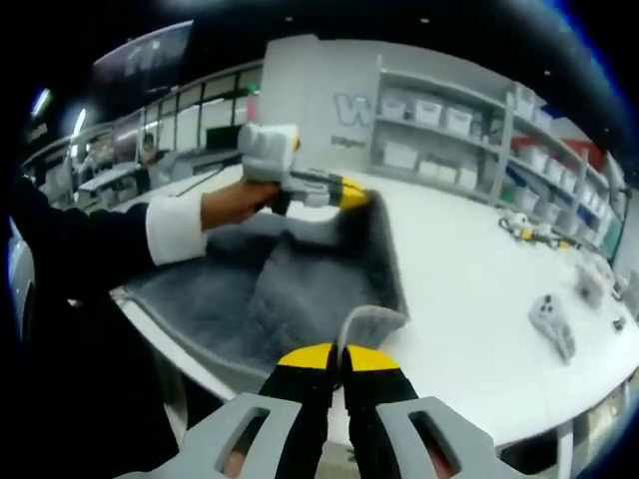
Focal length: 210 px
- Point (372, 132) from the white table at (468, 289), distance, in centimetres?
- 255.2 cm
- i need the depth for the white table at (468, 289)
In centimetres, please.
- 28.5 cm
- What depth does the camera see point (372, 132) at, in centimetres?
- 232.1 cm
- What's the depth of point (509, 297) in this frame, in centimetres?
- 26.9 cm
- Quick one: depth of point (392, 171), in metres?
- 2.189 m
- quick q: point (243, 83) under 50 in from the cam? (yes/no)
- No
